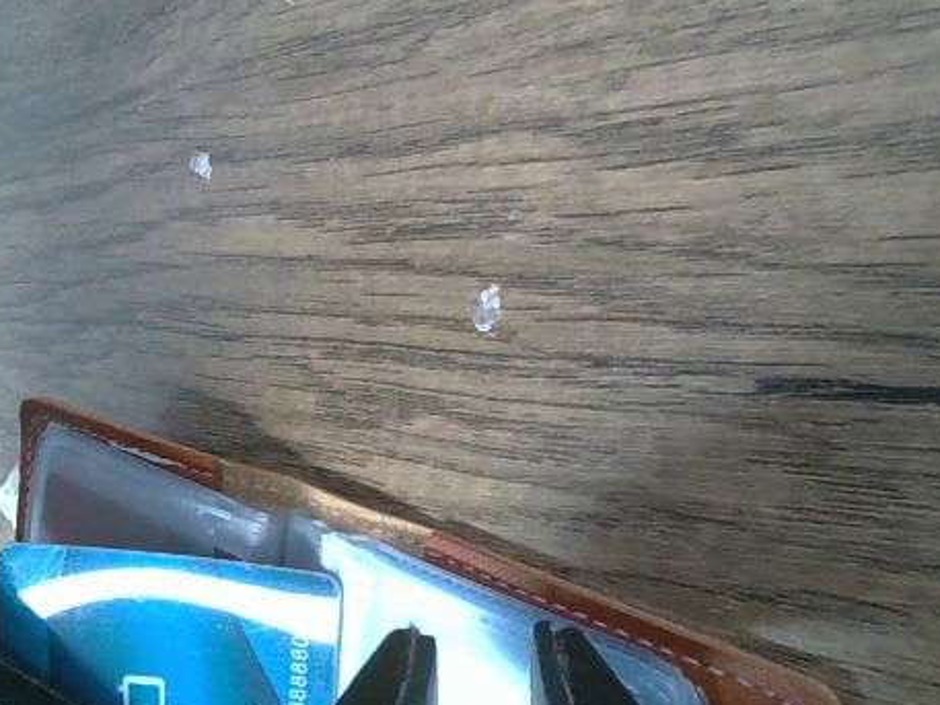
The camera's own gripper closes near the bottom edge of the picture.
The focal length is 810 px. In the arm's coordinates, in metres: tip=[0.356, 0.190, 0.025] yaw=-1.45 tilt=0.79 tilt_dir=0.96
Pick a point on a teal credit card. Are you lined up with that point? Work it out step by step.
Teal credit card: at (202, 654)
Where the gripper would land if it went straight down: (517, 664)
Gap right in the picture ≈ -0.047 m
Gap up in the picture ≈ -0.004 m
Picture right, in the arm's axes = (cos(yaw), sin(yaw)) = (cos(-1.45), sin(-1.45)) = (0.121, -0.993)
Picture up, in the arm's axes = (-sin(yaw), cos(yaw)) = (0.993, 0.121)
Move = gap right × picture right + gap up × picture up = -0.047 × (0.121, -0.993) + (-0.004) × (0.993, 0.121) = (-0.010, 0.046) m
New position = tip + move = (0.356, 0.190) + (-0.010, 0.046) = (0.346, 0.236) m
Length of the move = √((-0.010)² + 0.046²) = 0.047 m
Lined up (within 0.02 m)? 0.047 ≥ 0.02, so no
